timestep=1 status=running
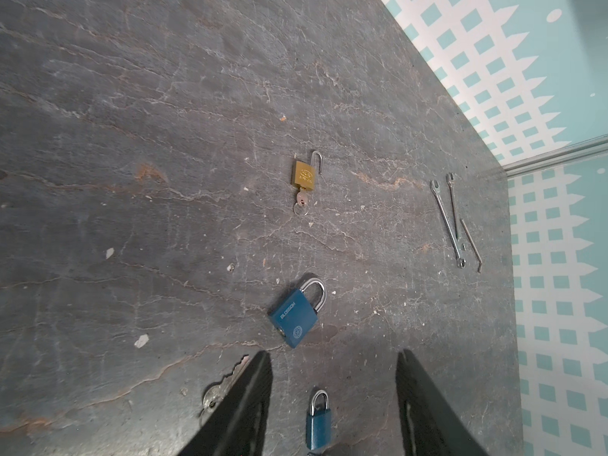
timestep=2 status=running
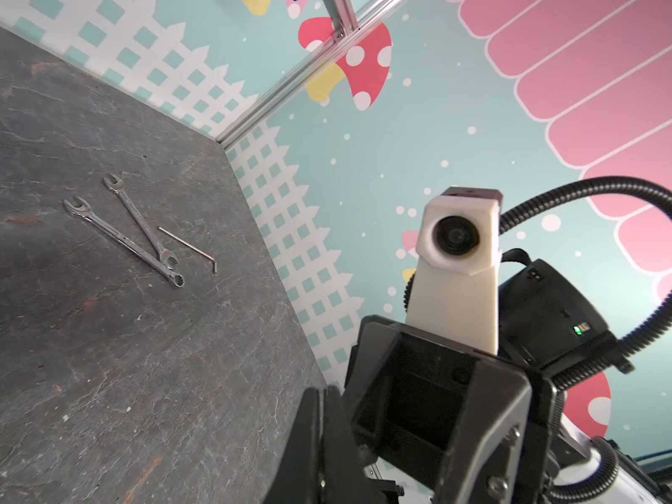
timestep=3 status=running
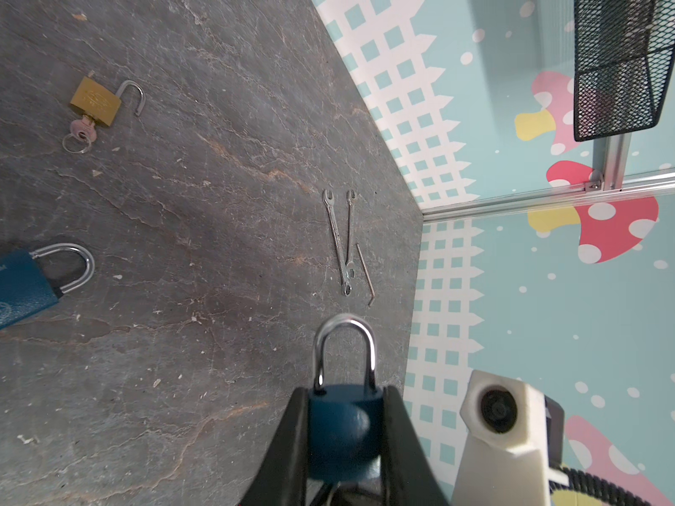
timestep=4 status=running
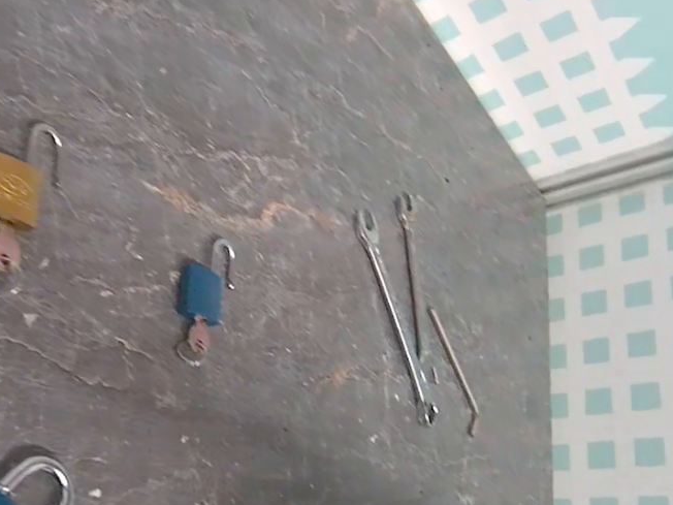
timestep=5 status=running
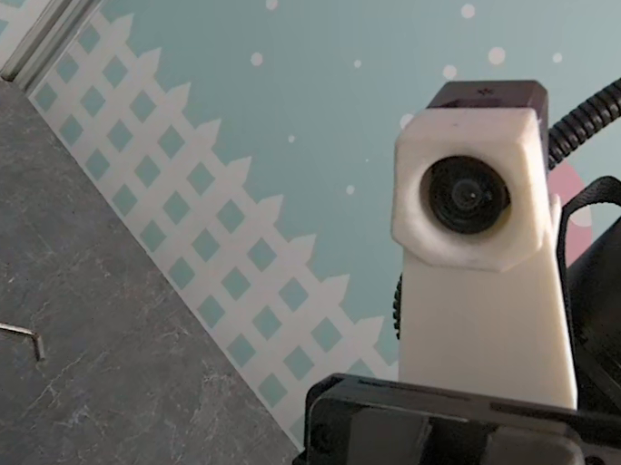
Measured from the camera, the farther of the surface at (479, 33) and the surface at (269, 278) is the surface at (269, 278).
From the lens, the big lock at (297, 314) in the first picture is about 9.5 inches away.
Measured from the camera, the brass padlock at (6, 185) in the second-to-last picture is 10.7 inches away.
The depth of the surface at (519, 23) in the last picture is 24.4 inches.
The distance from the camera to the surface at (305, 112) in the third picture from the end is 16.7 inches.
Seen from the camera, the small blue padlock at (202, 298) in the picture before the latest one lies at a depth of 14.0 inches.
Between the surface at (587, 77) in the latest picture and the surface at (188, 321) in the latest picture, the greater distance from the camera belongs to the surface at (188, 321) in the latest picture.
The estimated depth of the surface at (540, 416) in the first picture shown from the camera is 21.2 inches.
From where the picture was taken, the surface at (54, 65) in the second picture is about 14.9 inches away.
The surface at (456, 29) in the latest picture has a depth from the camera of 25.4 inches.
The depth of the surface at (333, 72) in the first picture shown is 13.2 inches.
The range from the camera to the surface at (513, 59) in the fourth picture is 31.9 inches.
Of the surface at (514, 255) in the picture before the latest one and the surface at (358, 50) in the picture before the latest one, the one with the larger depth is the surface at (514, 255) in the picture before the latest one.
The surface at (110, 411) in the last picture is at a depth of 21.7 inches.
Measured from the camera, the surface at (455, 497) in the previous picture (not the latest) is 22.3 inches away.
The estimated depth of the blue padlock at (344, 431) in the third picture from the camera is 3.4 inches.
